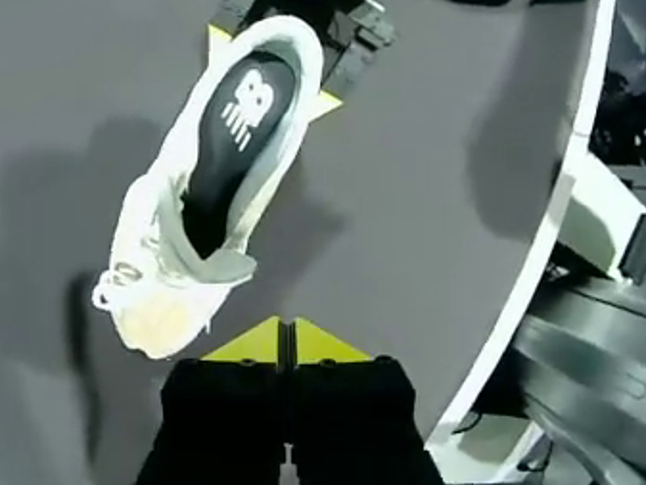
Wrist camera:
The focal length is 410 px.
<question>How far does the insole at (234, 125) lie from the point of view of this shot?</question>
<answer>11.8 in from the camera.</answer>
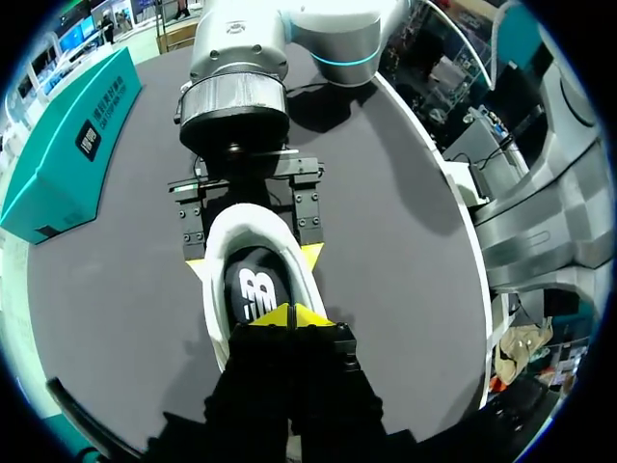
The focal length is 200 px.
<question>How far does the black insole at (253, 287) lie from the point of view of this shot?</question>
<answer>6.6 in from the camera.</answer>
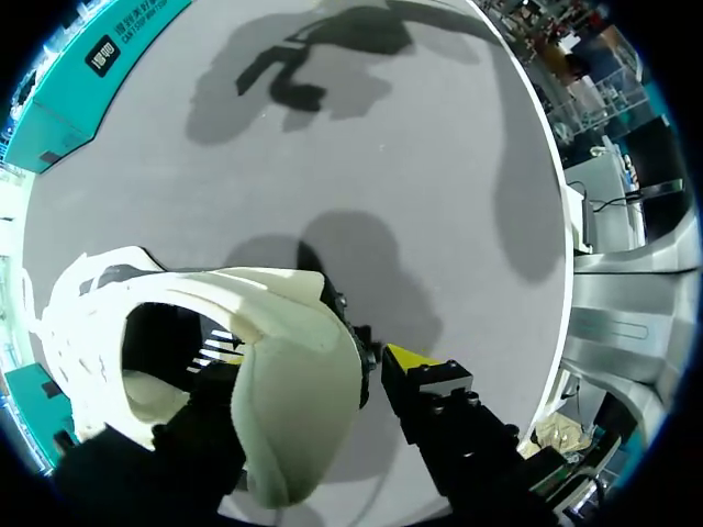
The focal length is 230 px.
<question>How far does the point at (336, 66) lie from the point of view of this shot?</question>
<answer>6.4 in from the camera.</answer>
